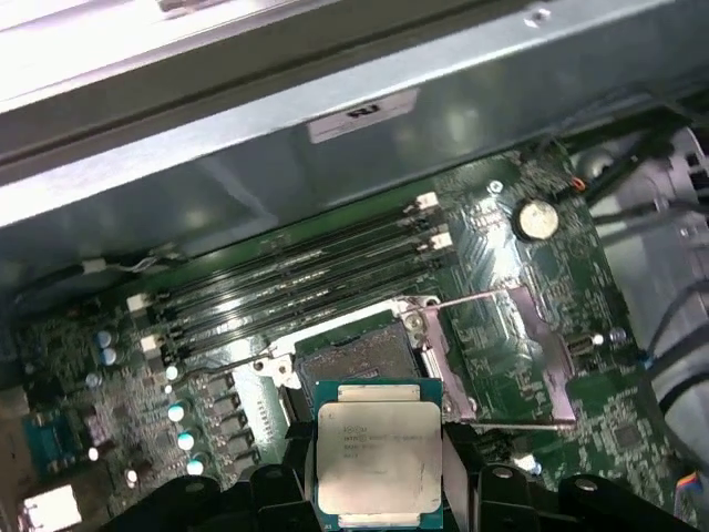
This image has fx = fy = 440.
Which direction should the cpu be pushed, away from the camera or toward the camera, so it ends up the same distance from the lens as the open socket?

away from the camera

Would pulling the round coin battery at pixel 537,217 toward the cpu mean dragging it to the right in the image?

no

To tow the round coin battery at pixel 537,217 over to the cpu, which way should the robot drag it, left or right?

left

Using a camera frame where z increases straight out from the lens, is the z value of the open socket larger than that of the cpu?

yes

